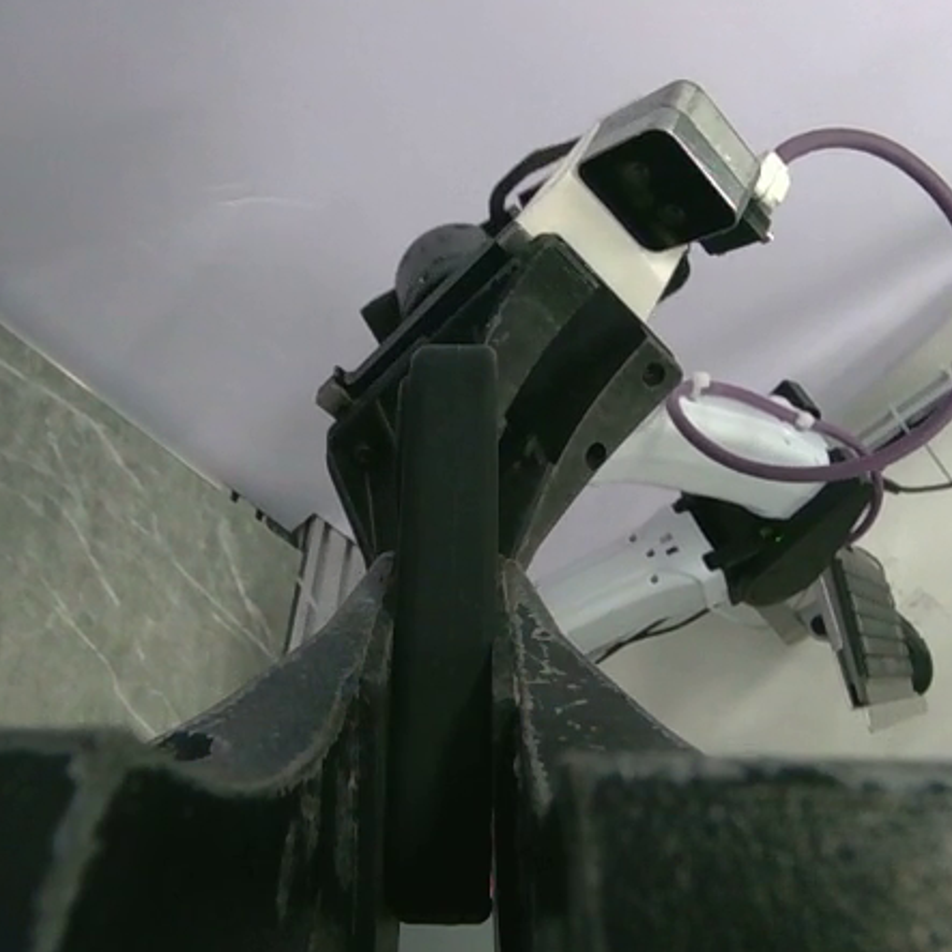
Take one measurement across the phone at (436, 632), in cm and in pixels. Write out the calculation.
Real size ≈ 1.3 cm
Endpoints: (391, 631), (498, 634)
Apparent size = √((498 − 391)² + (634 − 631)²) = 107 px
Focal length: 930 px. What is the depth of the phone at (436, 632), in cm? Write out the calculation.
Depth = focal length × real size ÷ apparent size = 930 × 1.3 ÷ 107 = 11.3 cm
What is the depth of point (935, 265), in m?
0.87
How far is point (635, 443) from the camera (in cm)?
47.2
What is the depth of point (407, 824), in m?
0.10
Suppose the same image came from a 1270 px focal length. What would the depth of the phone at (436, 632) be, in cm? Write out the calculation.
Depth = focal length × real size ÷ apparent size = 1270 × 1.3 ÷ 107 = 15.4 cm
